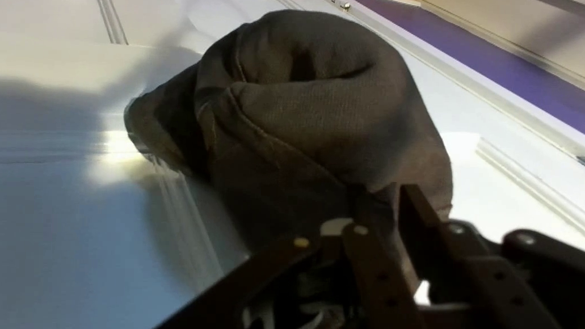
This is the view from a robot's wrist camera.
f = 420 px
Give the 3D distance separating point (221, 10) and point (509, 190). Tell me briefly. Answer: ~52.8 cm
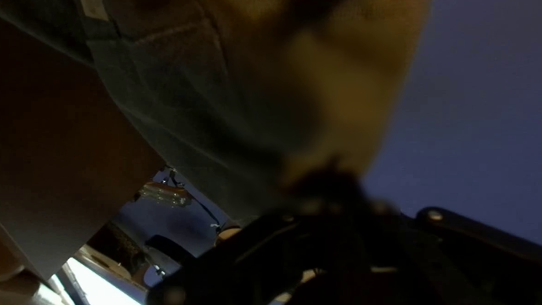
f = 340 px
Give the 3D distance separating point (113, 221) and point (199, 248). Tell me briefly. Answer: ~59.0 cm
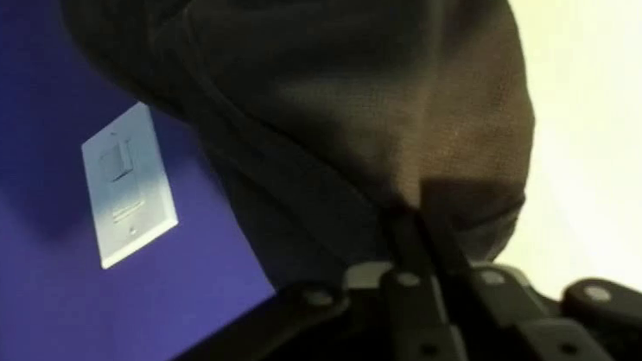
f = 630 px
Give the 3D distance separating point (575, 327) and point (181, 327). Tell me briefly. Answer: ~39.0 cm
